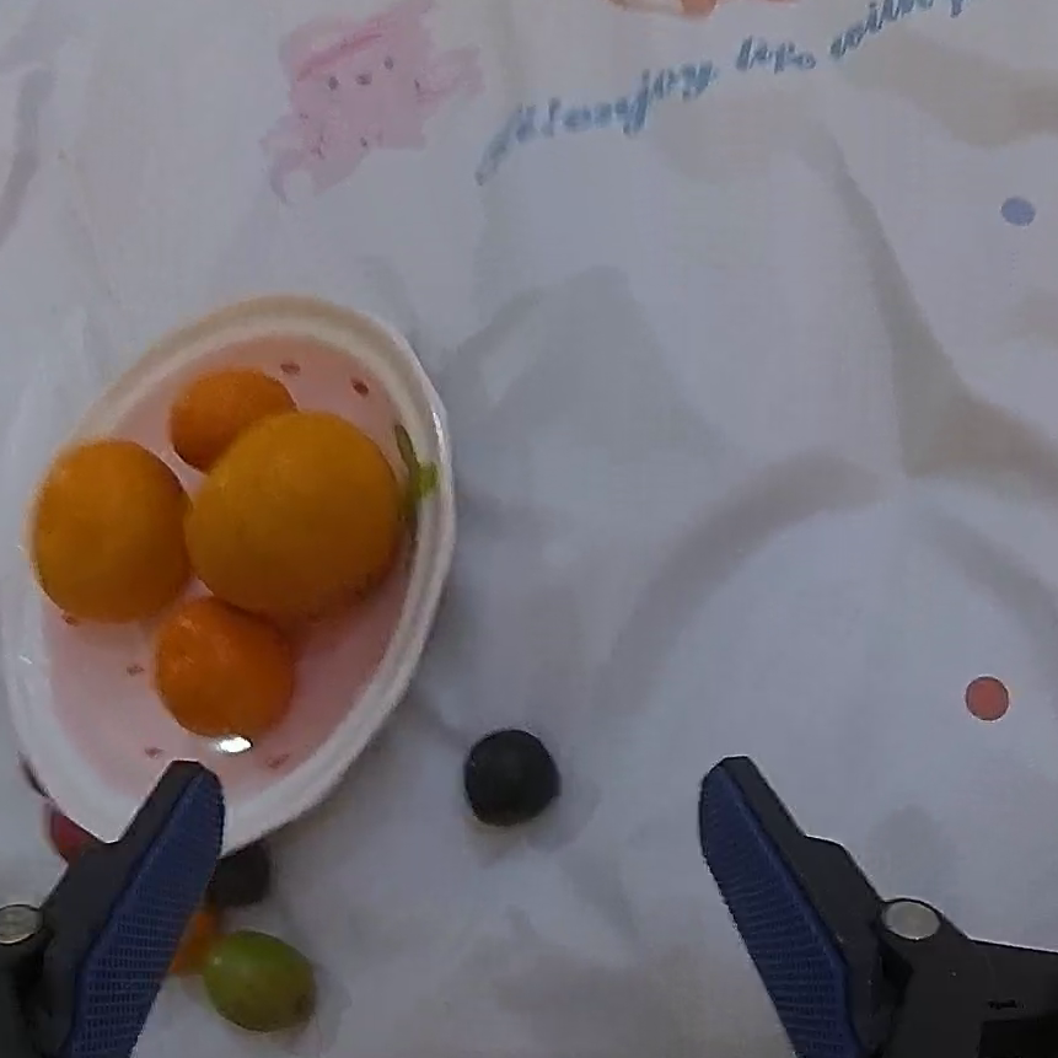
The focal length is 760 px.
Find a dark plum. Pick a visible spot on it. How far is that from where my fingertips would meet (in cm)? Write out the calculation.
Where the fingertips would meet: pixel (467, 782), depth ~ 12.9 cm
Dark plum: pixel (511, 777), depth ~ 17.9 cm
Ahead = object depth - fingertip depth = 17.9 - 12.9 = 5.0 cm
Right of the fingertips ~ 1.1 cm
Down from the fingertips ~ 1.3 cm
Straight-line distance = sqrt(ahead**2 + right**2 + down**2) = sqrt(5.0**2 + 1.1**2 + 1.3**2) = 5.3 cm
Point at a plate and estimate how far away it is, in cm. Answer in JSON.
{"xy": [424, 541], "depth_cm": 20.4}
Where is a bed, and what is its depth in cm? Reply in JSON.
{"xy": [860, 490], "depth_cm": 16.4}
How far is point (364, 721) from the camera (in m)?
0.19
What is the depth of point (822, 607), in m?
0.16
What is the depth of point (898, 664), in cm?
14.7
